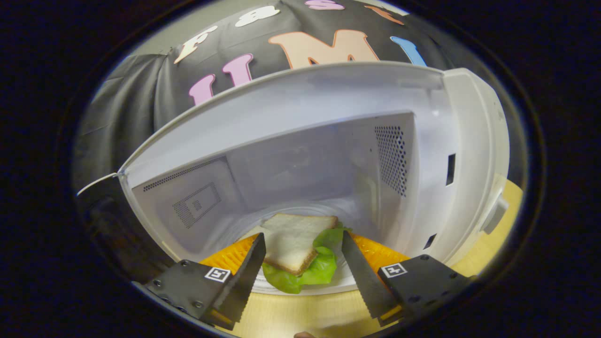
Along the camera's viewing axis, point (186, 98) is 382 mm out.
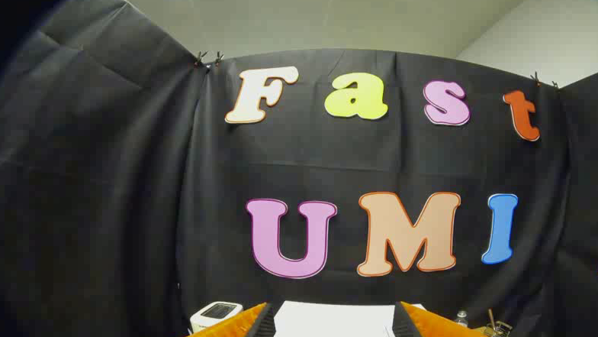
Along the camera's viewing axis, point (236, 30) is 1892 mm out.
